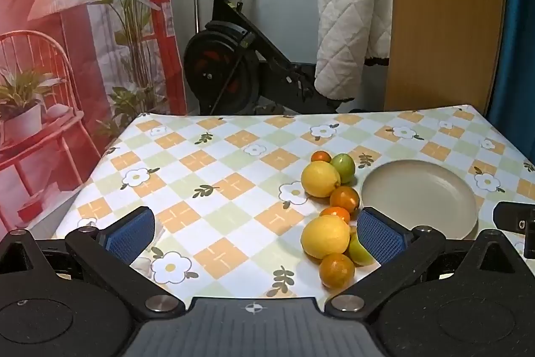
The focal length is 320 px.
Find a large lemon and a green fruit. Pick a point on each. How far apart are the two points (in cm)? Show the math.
Large lemon: at (319, 177), depth ≈ 46.5 cm
Green fruit: at (342, 163), depth ≈ 49.6 cm
Gap across the image ≈ 4.8 cm
Depth gap = 49.6 − 46.5 = 3.1 cm
Straight-line distance = √(gap across the image² + depth gap²) = √(4.8² + 3.1²) = 5.7 cm
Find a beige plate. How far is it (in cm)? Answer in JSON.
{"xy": [410, 192], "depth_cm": 46.9}
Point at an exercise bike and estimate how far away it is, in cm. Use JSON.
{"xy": [232, 64], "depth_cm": 145.3}
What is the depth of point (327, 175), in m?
0.463
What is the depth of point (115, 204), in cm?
50.3
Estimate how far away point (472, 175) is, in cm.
48.3
